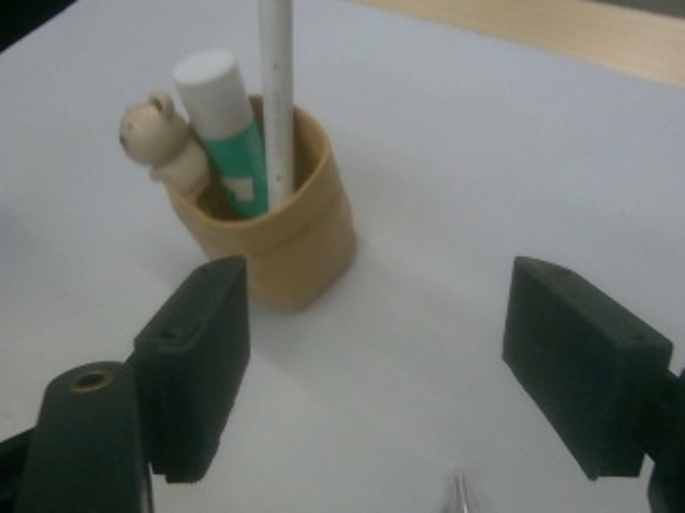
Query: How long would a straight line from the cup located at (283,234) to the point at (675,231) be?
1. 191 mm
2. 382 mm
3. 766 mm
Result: 1. 191 mm
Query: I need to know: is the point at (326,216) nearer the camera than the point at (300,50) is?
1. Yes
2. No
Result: 1. Yes
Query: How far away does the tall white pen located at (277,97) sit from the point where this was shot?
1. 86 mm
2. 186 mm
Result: 2. 186 mm
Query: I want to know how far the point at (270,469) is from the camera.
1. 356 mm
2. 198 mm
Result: 2. 198 mm
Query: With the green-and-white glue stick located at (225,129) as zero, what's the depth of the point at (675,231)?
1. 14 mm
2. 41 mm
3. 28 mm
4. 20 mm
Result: 2. 41 mm
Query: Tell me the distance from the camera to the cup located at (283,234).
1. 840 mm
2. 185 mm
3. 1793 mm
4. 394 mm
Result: 2. 185 mm
